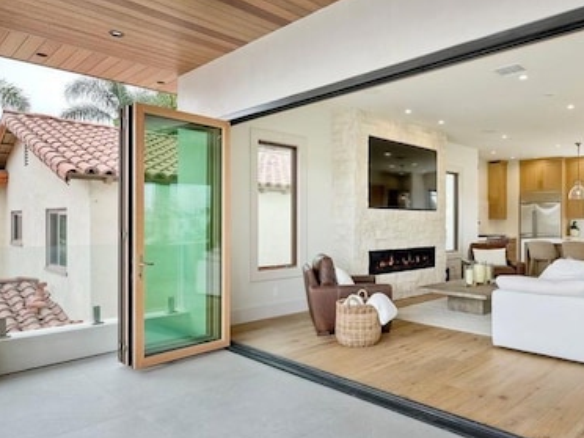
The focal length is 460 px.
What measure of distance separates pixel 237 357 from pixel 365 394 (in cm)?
158

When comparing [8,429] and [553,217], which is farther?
[553,217]

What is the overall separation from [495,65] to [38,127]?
5295 millimetres

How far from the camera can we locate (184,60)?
5067mm

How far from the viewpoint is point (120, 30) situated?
432 centimetres

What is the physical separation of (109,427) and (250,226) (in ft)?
10.3

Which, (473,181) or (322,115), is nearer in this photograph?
(322,115)

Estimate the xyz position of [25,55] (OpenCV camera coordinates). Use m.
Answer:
(-2.58, -1.62, 5.17)

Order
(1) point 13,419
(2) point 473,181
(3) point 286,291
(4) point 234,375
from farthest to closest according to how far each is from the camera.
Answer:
(2) point 473,181
(3) point 286,291
(4) point 234,375
(1) point 13,419

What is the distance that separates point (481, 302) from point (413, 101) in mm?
2773

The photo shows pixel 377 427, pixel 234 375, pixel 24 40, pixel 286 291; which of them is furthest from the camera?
pixel 286 291

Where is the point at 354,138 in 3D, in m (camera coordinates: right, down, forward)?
(0.90, -1.13, 6.47)

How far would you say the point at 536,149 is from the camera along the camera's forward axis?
29.2ft

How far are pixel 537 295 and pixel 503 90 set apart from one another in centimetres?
260

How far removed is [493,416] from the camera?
270cm

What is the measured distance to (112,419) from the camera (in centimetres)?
315

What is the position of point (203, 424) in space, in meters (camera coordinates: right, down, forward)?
(-0.53, 1.28, 2.98)

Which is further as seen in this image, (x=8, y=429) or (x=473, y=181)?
(x=473, y=181)

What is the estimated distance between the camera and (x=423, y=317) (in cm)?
557

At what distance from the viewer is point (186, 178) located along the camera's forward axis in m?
4.74

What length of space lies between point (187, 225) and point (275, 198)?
1750 mm

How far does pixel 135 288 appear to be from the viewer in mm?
4239

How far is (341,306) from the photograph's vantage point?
15.0 ft
